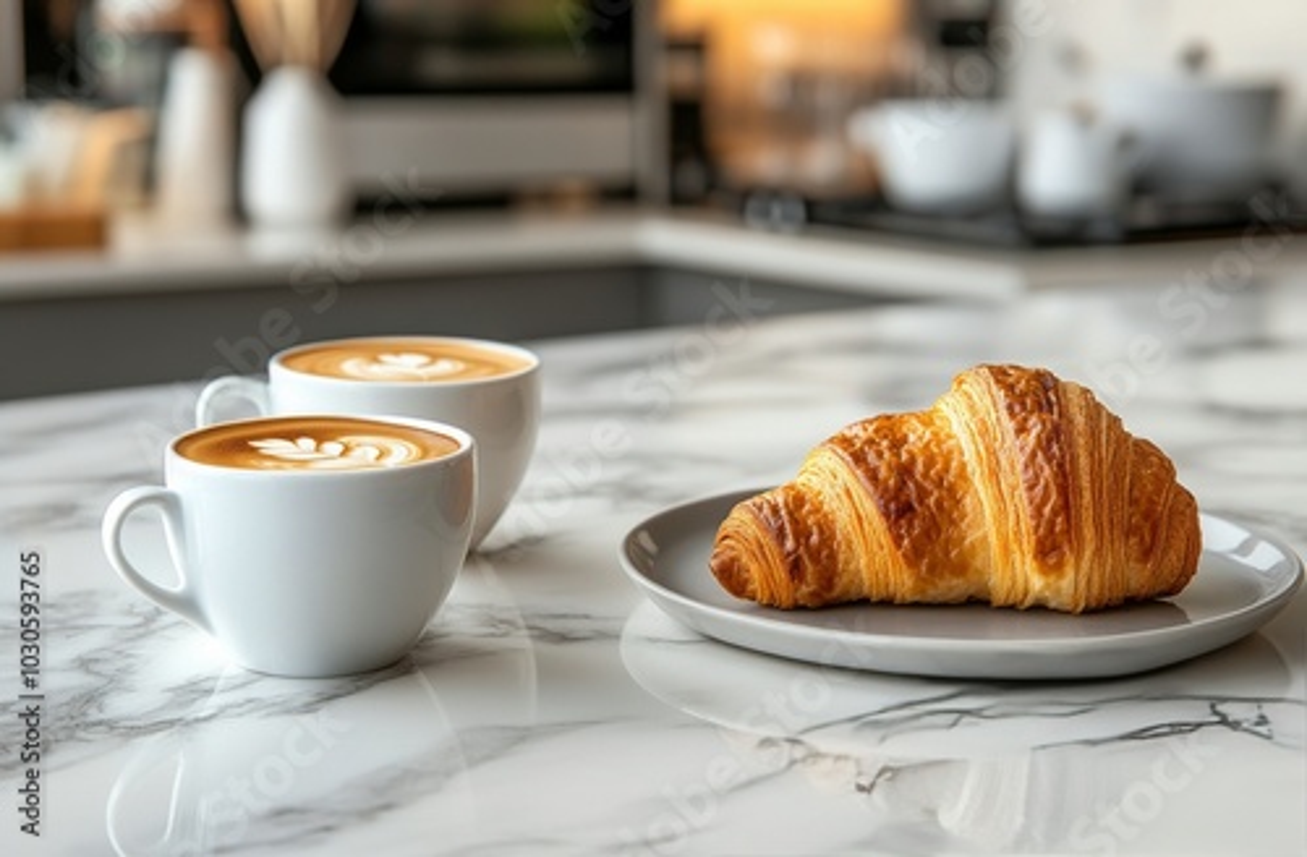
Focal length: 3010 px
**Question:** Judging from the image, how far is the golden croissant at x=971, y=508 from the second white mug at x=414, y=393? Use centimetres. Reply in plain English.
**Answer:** The 3D distance between the golden croissant at x=971, y=508 and the second white mug at x=414, y=393 comes to 20.2 cm.

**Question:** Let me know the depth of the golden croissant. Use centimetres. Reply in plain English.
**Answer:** The golden croissant has a depth from the camera of 96.1 cm.

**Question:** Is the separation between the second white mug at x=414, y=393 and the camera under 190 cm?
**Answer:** Yep

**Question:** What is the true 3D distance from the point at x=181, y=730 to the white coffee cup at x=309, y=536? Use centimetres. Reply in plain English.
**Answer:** In the real scene, the point at x=181, y=730 and the white coffee cup at x=309, y=536 are separated by 7.0 cm, point to point.

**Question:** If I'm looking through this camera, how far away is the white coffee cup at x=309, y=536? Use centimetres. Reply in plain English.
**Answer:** The distance between the camera and the white coffee cup at x=309, y=536 comes out to 91.6 cm.

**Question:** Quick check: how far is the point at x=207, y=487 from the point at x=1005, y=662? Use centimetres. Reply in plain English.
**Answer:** distance from the point at x=207, y=487 to the point at x=1005, y=662 is roughly 24.9 cm

